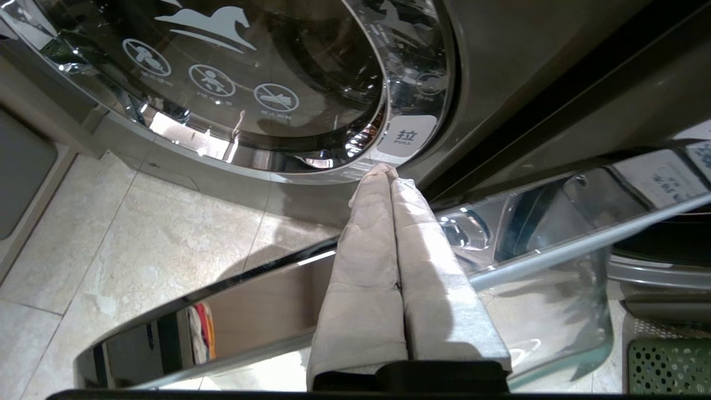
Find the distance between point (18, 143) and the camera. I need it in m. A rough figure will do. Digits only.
0.81

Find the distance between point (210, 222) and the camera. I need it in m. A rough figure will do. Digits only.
0.97

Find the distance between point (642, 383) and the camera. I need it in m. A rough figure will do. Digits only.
0.99

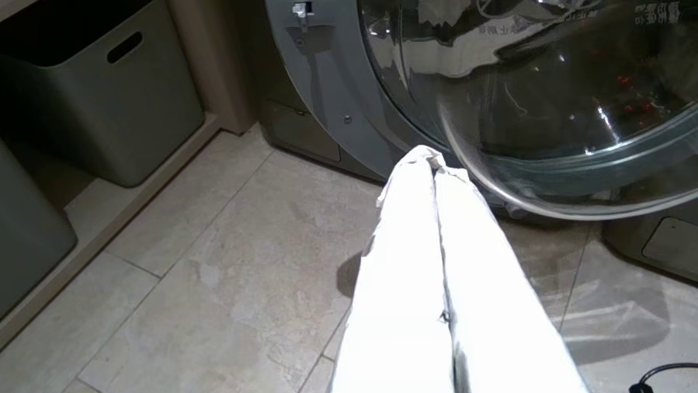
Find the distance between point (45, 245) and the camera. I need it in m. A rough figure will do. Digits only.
0.93

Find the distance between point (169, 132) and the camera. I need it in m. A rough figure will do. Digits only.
1.12

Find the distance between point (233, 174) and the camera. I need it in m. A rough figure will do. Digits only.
1.18

